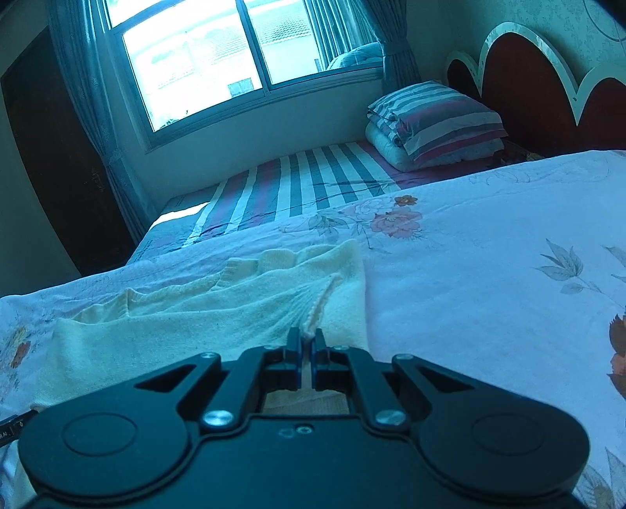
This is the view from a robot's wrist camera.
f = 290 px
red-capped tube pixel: no red-capped tube in view
pale bedspread in frame: yes
the striped sheet @ (297, 183) camera range: 132 cm
